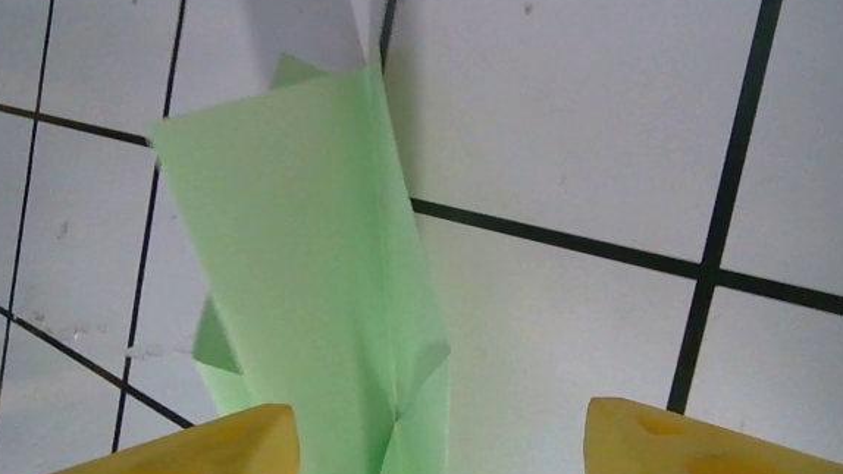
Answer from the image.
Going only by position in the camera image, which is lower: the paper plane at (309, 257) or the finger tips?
the finger tips

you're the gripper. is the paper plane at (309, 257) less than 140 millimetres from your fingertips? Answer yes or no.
yes

